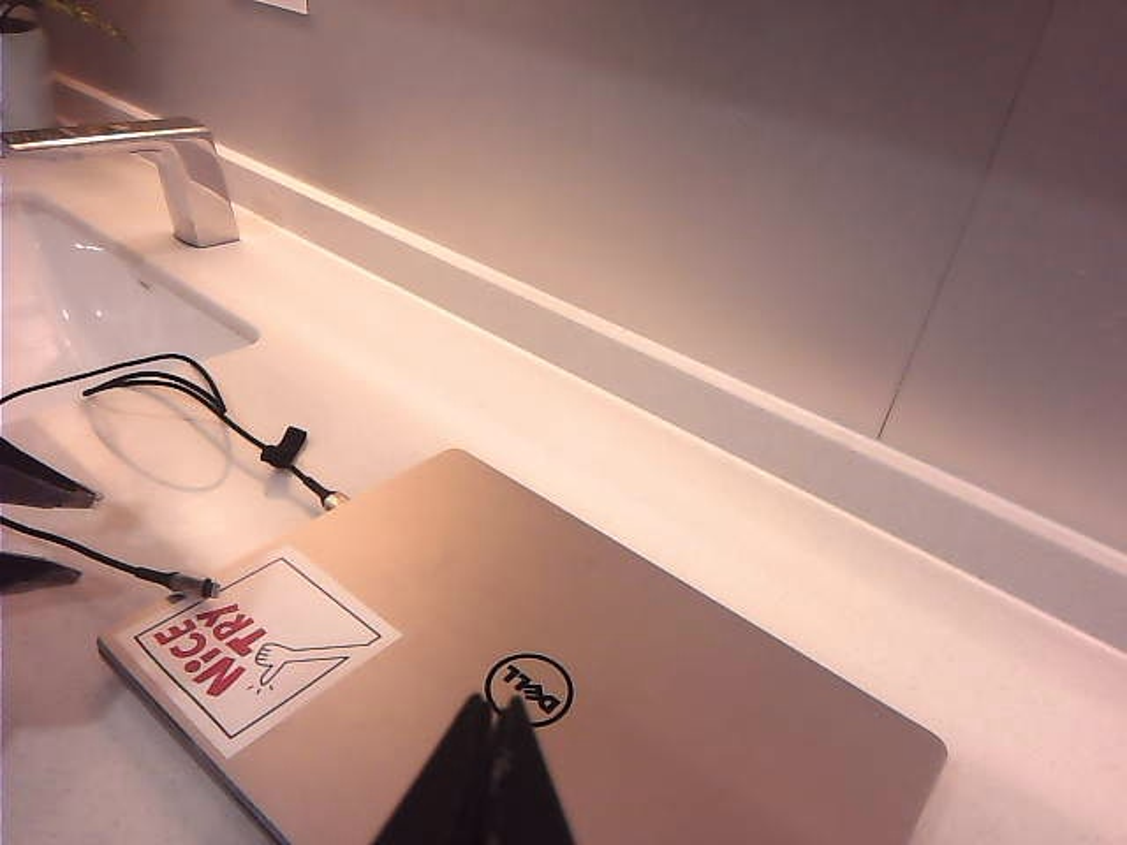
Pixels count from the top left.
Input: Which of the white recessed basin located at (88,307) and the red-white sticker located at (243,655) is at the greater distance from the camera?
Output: The white recessed basin lies farther out.
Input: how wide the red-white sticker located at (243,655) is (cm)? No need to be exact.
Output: 9cm, roughly.
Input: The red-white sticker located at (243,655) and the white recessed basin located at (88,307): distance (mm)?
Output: approx 445mm
